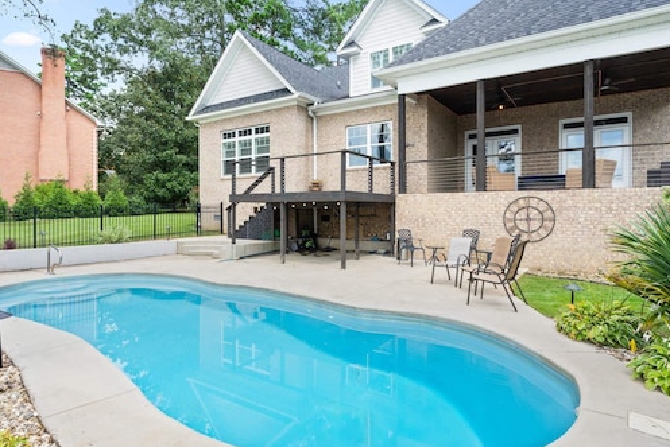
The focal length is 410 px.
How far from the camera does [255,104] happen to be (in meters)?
16.6

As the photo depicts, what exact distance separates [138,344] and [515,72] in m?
11.3

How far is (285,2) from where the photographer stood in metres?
31.5

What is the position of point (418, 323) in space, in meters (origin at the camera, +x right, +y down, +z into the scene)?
(1.32, 1.62, 6.60)

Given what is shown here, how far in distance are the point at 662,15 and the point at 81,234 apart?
17.4 m

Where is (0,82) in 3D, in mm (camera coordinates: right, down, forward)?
(-18204, -7642, 21761)

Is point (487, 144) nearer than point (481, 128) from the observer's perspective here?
No

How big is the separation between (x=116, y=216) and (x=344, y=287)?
14802 mm

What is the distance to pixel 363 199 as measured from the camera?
1205cm

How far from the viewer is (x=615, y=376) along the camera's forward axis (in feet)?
14.0

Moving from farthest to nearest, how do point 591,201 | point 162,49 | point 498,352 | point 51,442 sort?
1. point 162,49
2. point 591,201
3. point 498,352
4. point 51,442

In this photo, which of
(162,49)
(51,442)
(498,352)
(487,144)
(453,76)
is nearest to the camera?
(51,442)

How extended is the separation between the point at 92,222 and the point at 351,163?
1079 centimetres

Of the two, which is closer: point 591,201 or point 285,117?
point 591,201

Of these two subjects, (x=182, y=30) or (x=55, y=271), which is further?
(x=182, y=30)

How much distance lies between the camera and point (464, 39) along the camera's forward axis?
12.5m

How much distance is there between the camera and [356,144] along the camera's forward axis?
1576 cm

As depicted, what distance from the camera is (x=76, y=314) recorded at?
7.82 m

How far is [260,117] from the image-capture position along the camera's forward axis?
17.1m

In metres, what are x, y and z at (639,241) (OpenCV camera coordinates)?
(3.46, 0.22, 4.89)

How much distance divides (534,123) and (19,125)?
84.0 ft

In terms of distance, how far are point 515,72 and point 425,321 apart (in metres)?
8.29

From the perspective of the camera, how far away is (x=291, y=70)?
17641 millimetres
